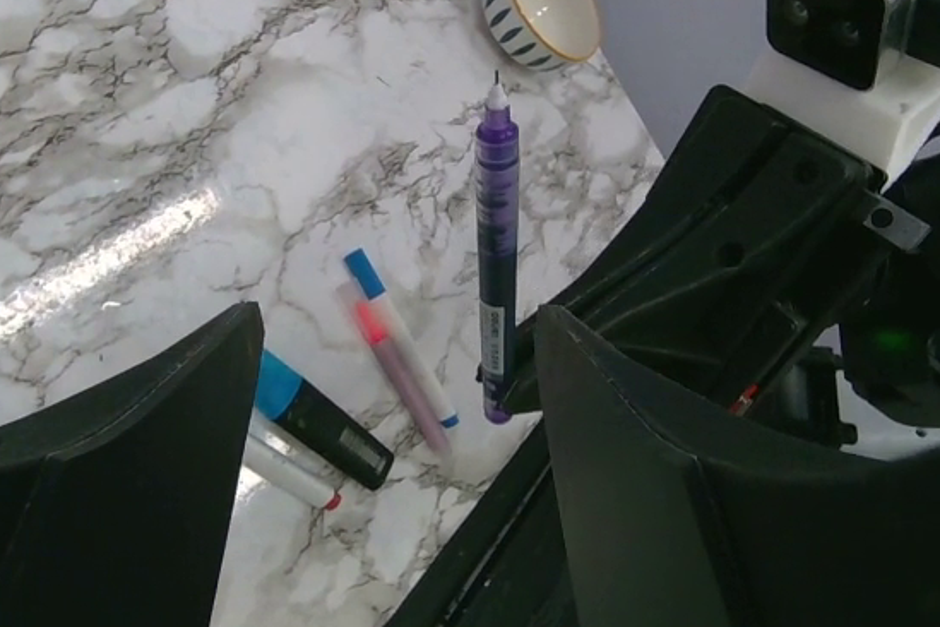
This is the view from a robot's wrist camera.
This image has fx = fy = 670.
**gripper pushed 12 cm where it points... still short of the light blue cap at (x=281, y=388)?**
No

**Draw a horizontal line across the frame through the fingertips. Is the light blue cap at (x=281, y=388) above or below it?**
Below

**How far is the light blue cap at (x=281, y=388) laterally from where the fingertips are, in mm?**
left: 67

